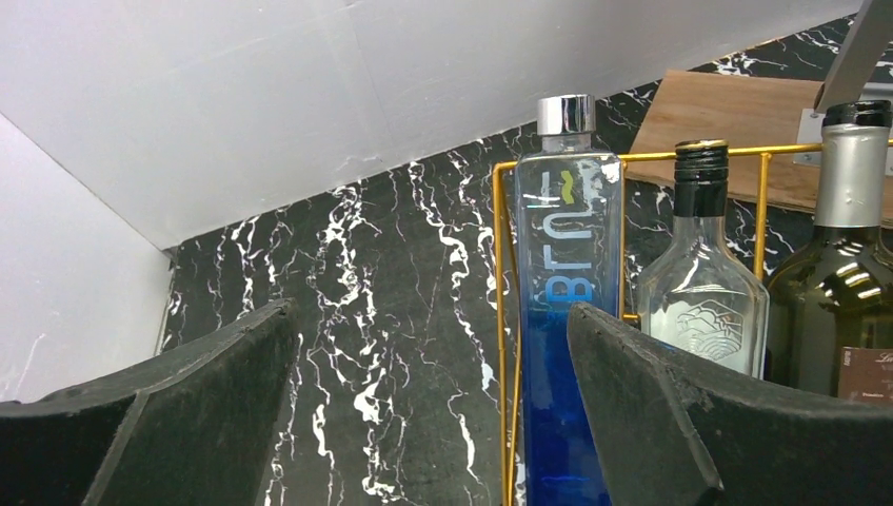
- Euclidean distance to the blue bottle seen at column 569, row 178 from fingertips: 156 mm.
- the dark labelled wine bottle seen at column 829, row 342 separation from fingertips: 248 mm.
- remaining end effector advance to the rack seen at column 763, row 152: 149 mm.
